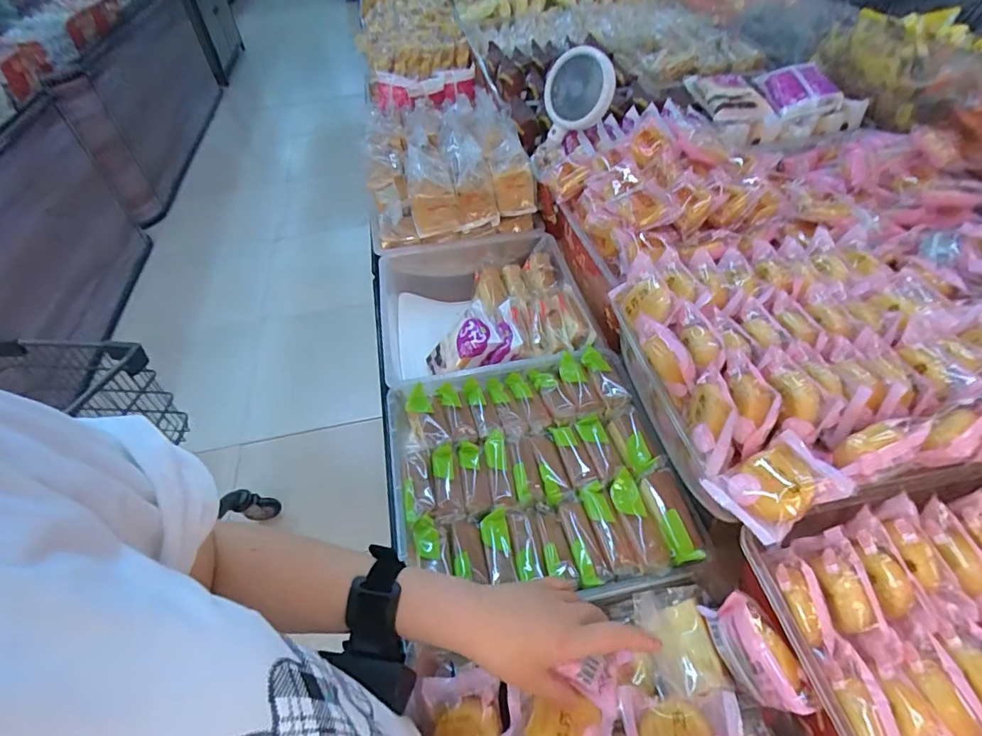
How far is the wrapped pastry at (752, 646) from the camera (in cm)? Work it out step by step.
Edges: (728, 595), (804, 716)
Real size ≈ 10.7 cm
Size in the image = sqrt((804 - 728)^2 + (716 - 595)^2) = 143 px
Focal length ≈ 510 px
Depth = focal length * real size / size in the image = 510 * 10.7 / 143 = 38.2 cm
